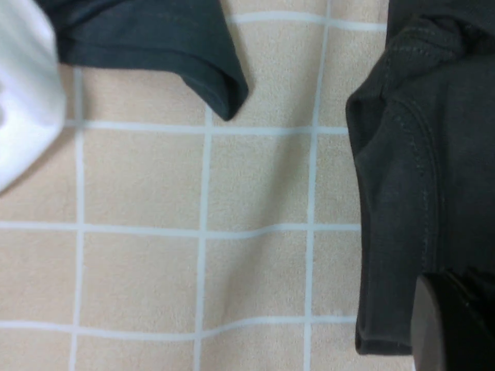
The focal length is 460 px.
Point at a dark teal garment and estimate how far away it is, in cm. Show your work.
Position in the image: (158, 35)
Opposite edges: (60, 60), (237, 60)
Size in the image = 237 − 60 = 177 px
Actual size ≈ 6.0 cm
Distance = focal length × actual size / size in the image = 460 × 6.0 / 177 = 15.6 cm
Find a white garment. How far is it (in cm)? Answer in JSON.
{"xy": [4, 90], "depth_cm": 15.1}
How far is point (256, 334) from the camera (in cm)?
18.8
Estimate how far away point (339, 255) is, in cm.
18.7
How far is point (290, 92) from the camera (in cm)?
17.2
